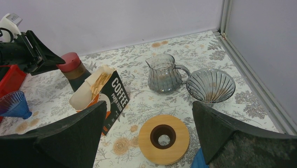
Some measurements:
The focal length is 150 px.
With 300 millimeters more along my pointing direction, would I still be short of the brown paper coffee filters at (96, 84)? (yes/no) No
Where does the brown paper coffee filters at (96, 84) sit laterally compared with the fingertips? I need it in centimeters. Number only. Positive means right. -13.9
